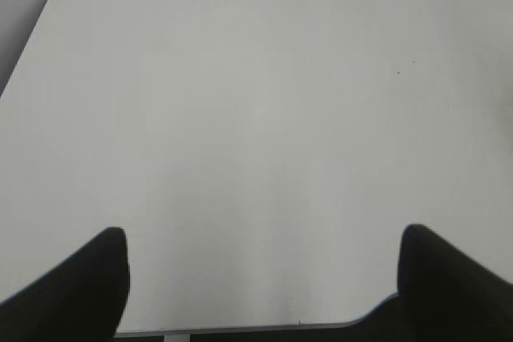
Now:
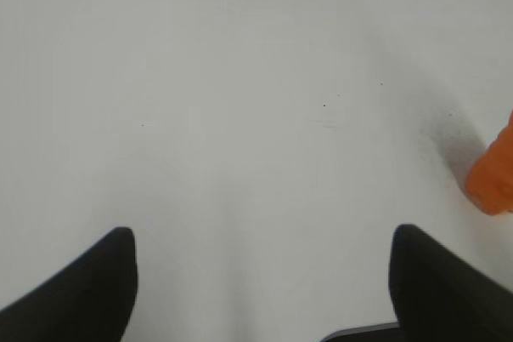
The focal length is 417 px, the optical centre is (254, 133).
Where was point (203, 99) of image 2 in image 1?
[273, 66]
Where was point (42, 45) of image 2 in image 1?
[126, 13]
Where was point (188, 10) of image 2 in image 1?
out of view
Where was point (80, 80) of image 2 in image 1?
[160, 46]
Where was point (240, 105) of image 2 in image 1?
[310, 72]
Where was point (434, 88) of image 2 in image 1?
out of view
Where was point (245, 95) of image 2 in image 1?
[315, 62]
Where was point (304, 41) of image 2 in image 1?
[378, 5]
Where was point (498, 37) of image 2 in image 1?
out of view
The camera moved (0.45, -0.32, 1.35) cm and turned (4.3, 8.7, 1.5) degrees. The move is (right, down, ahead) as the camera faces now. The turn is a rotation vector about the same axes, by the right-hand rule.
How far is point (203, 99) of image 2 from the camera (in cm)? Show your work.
In image 1: (273, 66)
Lens distortion: small
Without the rotation = (273, 66) rotated by (-4.3, -8.7, -1.5) degrees = (208, 98)
Parallax in x = 208 − 203 = 5 px, too small to triangulate
Depth by eye ≈ 45.1 cm
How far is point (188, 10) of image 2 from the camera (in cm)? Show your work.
In image 1: out of view, so can't triangulate
Depth by eye ≈ 56.2 cm
